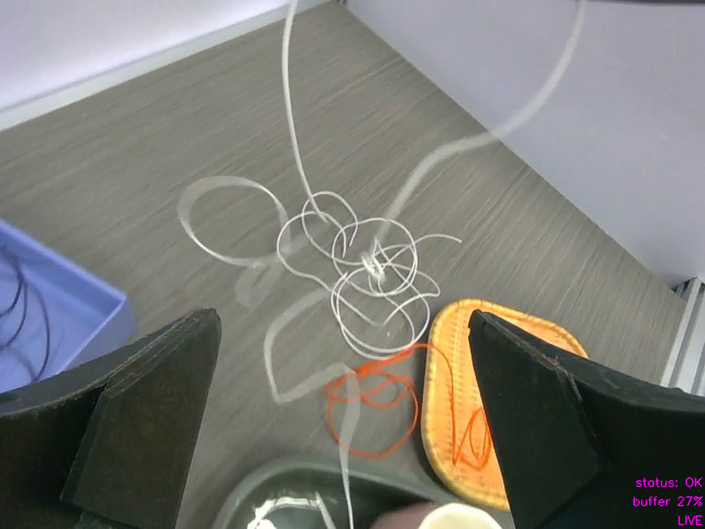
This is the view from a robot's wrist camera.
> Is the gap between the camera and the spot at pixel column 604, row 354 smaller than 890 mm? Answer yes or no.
yes
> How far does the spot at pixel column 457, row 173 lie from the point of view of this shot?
586 mm
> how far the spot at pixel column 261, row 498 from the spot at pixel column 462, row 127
540 mm
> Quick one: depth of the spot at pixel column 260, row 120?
521 mm
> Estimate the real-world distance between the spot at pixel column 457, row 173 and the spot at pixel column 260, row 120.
266 mm
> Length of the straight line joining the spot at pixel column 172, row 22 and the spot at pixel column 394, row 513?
586 mm
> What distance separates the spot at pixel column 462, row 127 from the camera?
634 mm
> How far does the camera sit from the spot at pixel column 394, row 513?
326 mm
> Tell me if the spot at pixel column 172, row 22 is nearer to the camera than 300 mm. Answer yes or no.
no
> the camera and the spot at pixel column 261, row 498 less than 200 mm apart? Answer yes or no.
no
